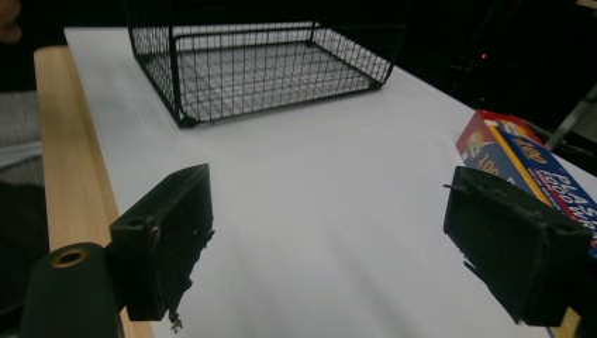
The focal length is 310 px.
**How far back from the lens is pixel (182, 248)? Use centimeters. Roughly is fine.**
7cm

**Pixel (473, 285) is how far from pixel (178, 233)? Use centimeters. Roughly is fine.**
24cm

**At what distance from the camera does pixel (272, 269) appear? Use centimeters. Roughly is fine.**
22cm

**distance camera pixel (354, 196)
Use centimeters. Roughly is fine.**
29cm

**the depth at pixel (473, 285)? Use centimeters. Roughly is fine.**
24cm

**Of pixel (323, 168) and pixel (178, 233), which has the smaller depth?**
pixel (178, 233)

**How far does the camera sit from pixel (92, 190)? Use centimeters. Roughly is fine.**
27cm

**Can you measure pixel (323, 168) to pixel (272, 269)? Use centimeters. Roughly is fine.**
13cm

